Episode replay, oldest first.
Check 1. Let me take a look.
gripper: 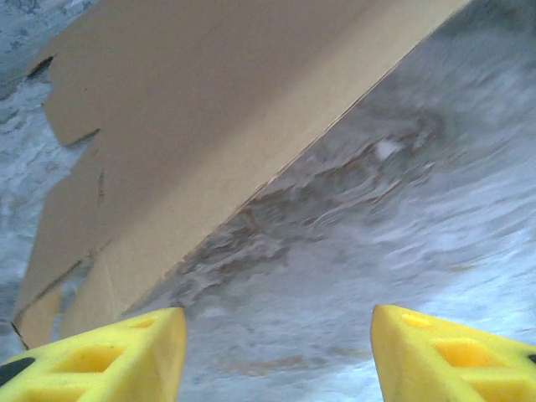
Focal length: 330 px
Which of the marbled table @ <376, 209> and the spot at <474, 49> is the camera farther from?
The spot at <474, 49>, I'd say.
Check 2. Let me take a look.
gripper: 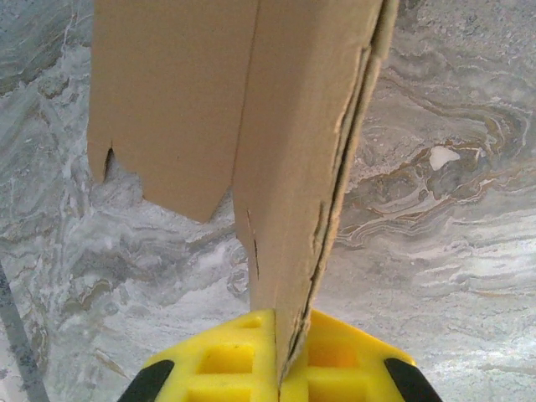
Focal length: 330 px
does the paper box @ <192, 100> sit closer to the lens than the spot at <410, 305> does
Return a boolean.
False
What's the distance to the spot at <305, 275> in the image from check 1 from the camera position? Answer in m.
About 0.258 m from the camera.
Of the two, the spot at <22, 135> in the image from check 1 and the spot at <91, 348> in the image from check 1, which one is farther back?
Farther: the spot at <22, 135> in the image from check 1
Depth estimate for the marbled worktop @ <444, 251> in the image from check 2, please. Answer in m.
0.262 m or so.
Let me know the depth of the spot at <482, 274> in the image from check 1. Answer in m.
Estimated at 0.237 m.
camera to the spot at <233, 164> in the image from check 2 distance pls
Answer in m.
I'd say 0.322 m.
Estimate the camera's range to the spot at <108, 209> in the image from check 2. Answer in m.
It's about 0.375 m away.
